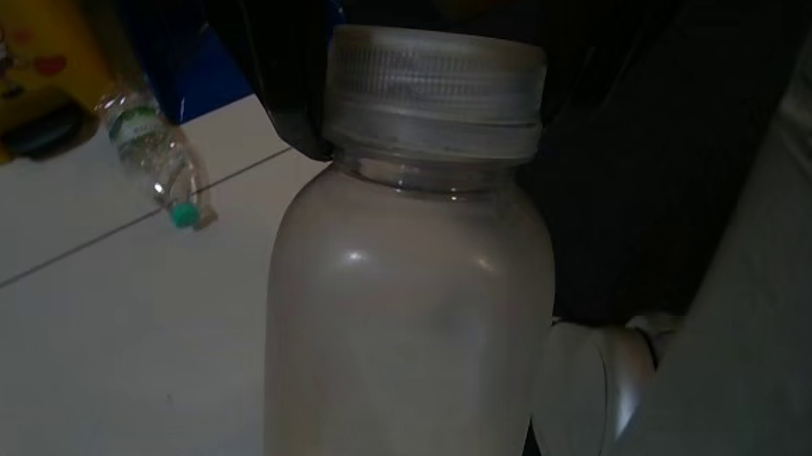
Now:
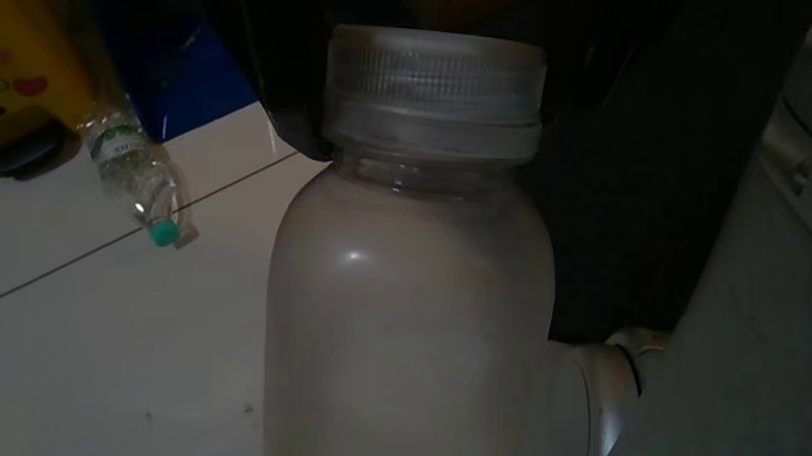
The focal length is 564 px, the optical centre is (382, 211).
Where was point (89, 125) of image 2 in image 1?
[107, 106]
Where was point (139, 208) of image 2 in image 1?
[158, 189]
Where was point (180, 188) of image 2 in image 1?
[199, 170]
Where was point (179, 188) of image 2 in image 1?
[197, 170]
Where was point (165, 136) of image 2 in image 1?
[182, 118]
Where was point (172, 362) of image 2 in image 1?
[191, 343]
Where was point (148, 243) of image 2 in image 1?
[167, 225]
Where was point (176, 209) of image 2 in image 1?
[195, 191]
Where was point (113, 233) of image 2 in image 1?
[131, 214]
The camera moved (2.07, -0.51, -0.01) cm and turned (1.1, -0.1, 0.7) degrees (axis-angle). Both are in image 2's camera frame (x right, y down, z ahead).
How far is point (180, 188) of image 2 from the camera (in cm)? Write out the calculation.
In image 1: (199, 170)
Lens distortion: small
Without the rotation = (199, 170) rotated by (-1.1, 0.1, -0.7) degrees = (200, 183)
Shift in x = 200 − 180 = 20 px
Pixels from centre = 200 − 382 = -182 px
Depth = (focal length × move right − pixels from centre × move ahead) / shift = (564 × 2.07 − (-182) × (-0.01)) / 20 = (1167.48 − 1.82) / 20 = 1165.66 / 20 = 58.3 cm
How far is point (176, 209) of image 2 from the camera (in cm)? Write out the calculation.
In image 1: (195, 191)
Lens distortion: small
Without the rotation = (195, 191) rotated by (-1.1, 0.1, -0.7) degrees = (196, 204)
Shift in x = 196 − 176 = 20 px
Pixels from centre = 196 − 382 = -186 px
Depth = (focal length × move right − pixels from centre × move ahead) / shift = (564 × 2.07 − (-186) × (-0.01)) / 20 = (1167.48 − 1.86) / 20 = 1165.62 / 20 = 58.3 cm
